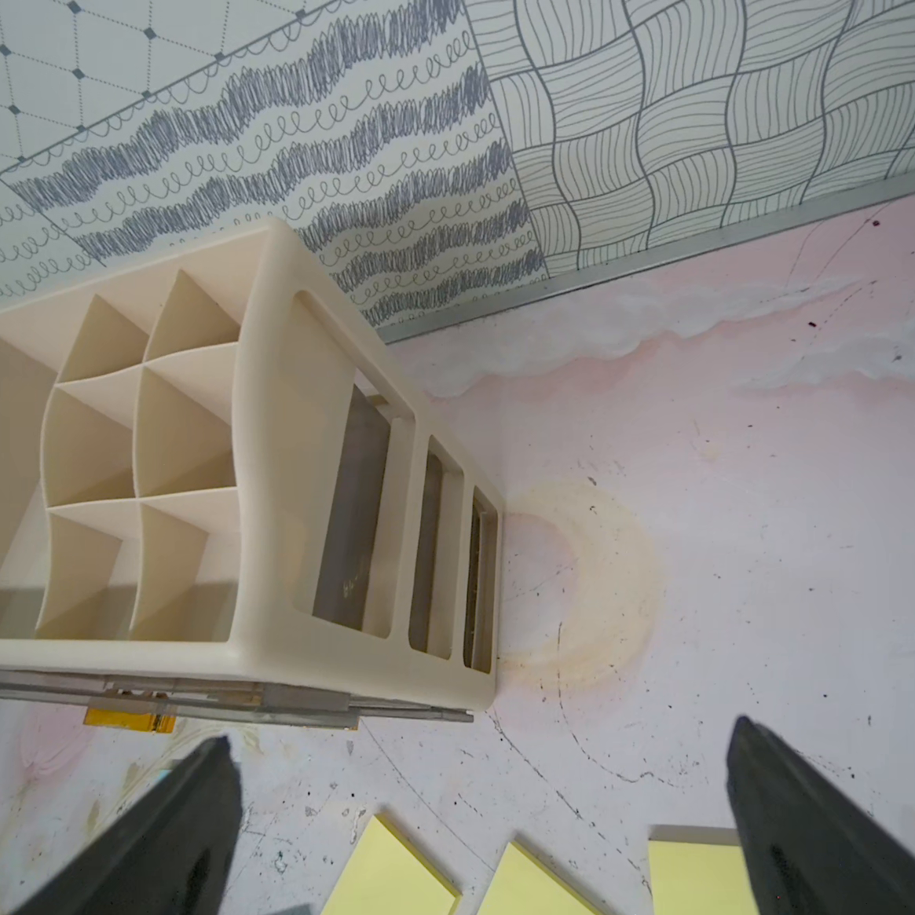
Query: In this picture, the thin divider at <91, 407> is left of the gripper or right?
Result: Left, I think.
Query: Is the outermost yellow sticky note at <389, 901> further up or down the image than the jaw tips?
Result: The outermost yellow sticky note at <389, 901> is further down in the image.
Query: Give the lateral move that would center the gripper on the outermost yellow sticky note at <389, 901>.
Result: Probably 2.4 in left.
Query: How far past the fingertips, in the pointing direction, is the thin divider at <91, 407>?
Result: Estimated 7.1 in.
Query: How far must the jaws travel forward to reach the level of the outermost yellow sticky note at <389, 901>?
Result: I'd say 5.0 in.
